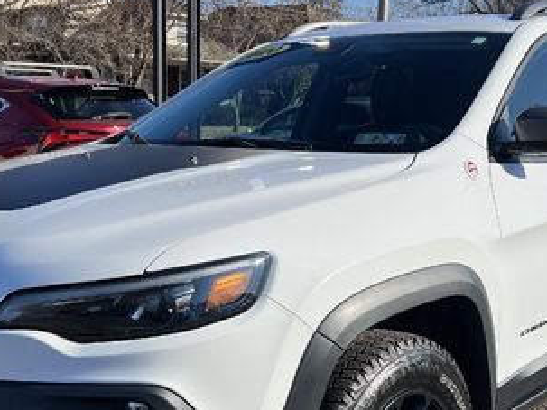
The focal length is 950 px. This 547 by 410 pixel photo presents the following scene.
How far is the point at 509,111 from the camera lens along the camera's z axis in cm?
337

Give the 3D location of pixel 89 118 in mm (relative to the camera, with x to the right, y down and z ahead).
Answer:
(-1684, -784, 8873)

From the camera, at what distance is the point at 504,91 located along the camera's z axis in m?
3.36

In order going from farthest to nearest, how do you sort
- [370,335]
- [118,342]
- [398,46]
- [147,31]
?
[147,31], [398,46], [370,335], [118,342]

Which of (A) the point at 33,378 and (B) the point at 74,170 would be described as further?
(B) the point at 74,170

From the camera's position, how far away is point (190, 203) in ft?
8.45

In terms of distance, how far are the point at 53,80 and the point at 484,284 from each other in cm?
707

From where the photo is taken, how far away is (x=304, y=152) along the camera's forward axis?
330 centimetres

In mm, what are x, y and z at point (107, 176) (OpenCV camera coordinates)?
(-520, -88, 3017)

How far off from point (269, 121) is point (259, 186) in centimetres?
115

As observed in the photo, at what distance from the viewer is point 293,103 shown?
154 inches

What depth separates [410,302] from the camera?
105 inches

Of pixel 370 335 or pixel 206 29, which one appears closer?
pixel 370 335

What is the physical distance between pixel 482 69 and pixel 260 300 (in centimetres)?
156

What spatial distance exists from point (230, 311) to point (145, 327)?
0.67ft

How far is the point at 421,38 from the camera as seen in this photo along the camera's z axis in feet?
12.4

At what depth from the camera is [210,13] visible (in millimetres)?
35102

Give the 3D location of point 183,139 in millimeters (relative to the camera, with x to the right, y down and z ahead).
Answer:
(-361, -257, 3858)

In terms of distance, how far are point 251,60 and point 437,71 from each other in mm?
1059

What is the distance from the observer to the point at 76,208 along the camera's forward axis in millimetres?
2582

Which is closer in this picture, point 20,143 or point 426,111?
point 426,111

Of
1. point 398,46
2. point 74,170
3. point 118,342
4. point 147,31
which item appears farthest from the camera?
point 147,31

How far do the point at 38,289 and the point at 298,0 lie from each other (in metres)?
44.9
